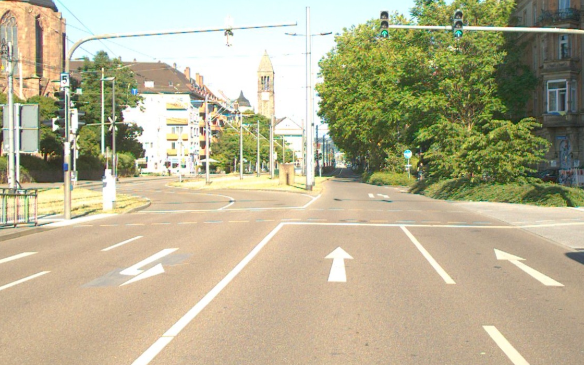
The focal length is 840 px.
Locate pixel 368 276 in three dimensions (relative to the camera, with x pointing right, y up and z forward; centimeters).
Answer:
(107, -124, 1169)

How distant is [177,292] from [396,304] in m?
2.83

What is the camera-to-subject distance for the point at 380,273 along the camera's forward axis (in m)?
12.1

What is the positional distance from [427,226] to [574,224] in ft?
11.9

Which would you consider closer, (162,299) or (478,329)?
(478,329)

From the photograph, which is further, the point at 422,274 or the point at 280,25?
the point at 280,25

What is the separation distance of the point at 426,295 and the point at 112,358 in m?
4.36

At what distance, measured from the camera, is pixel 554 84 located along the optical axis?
208 ft

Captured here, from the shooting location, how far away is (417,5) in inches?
2853

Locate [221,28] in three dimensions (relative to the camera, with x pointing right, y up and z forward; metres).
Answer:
(-2.13, 4.46, 25.80)

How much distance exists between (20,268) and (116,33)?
1340 cm

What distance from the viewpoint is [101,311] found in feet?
30.6

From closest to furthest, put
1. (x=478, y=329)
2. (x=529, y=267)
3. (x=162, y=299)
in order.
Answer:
(x=478, y=329)
(x=162, y=299)
(x=529, y=267)

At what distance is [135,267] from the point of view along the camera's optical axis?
13.3m

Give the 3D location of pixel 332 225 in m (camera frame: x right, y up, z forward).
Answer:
(0.99, -1.00, 20.50)

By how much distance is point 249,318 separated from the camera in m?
8.53

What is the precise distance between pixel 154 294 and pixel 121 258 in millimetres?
4650

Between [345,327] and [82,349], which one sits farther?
[345,327]

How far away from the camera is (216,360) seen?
6869 millimetres

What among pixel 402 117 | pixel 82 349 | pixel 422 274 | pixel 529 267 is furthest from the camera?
pixel 402 117

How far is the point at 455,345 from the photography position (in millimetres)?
7180

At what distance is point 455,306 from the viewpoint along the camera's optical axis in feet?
30.6

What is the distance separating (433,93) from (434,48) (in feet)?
21.7
